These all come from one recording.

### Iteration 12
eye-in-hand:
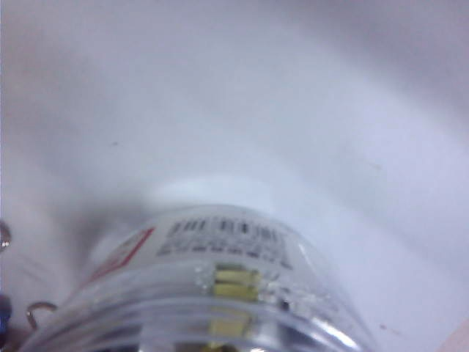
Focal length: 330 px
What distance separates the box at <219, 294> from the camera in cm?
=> About 7.7 cm.

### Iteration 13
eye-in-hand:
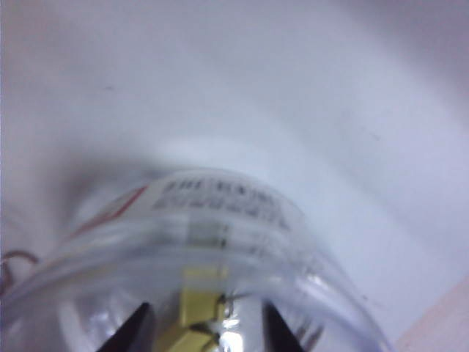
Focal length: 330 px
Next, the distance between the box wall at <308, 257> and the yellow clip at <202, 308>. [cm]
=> Roughly 4.3 cm.
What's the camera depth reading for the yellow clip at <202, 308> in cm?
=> The camera is 12.4 cm from the yellow clip at <202, 308>.
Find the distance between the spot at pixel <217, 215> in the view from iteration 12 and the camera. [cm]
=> 11.2 cm, roughly.
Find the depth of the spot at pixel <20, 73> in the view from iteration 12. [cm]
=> Estimated at 11.0 cm.
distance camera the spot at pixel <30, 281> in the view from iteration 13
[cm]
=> It's roughly 12.1 cm from the lens.
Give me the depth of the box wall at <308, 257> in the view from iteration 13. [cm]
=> Around 12.3 cm.
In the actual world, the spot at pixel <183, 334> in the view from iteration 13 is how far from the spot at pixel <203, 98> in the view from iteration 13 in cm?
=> roughly 8.6 cm
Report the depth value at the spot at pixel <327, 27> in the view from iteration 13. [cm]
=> The camera is 10.5 cm from the spot at pixel <327, 27> in the view from iteration 13.
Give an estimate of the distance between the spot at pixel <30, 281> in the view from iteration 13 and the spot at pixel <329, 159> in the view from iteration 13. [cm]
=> Around 11.6 cm, point to point.
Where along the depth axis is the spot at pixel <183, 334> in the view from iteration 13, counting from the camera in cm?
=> Its depth is about 12.3 cm.
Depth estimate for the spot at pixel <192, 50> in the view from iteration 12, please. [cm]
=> Around 10.7 cm.
